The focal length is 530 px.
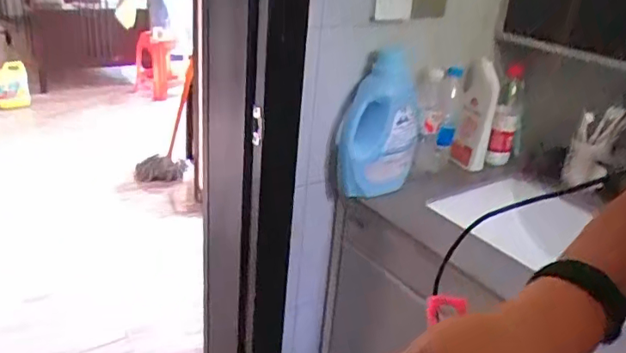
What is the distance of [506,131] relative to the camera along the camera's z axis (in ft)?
4.02

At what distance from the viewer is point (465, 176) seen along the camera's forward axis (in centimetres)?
119.4

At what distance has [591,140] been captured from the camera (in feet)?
3.65

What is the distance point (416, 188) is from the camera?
1.12 m

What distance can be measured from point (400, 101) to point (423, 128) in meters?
0.09

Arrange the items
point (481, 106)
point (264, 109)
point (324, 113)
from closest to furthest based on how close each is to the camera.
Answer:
point (264, 109)
point (324, 113)
point (481, 106)

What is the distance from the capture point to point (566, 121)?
4.124ft

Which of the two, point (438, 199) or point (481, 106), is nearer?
point (438, 199)

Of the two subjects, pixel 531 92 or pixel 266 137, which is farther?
pixel 531 92

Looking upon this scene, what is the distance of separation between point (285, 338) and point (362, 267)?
0.27 m

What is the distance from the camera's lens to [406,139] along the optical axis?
1.05 meters

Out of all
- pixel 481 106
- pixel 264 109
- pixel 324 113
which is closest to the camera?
pixel 264 109

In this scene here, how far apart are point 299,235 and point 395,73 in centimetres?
39.6

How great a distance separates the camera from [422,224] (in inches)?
37.82

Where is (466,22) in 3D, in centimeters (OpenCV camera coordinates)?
(33.0, -33.0, 113.1)

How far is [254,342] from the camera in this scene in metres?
1.27

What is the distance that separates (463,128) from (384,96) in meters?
0.26

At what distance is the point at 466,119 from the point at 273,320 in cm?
64.4

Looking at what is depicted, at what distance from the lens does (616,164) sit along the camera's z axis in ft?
3.56

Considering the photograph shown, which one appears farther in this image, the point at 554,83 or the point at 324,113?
the point at 554,83

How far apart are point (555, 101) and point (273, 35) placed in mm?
763

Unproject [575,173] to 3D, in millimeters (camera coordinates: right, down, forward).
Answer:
(546, -6, 1093)

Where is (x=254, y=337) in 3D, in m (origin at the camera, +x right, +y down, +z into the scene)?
(-0.139, 0.384, 1.260)
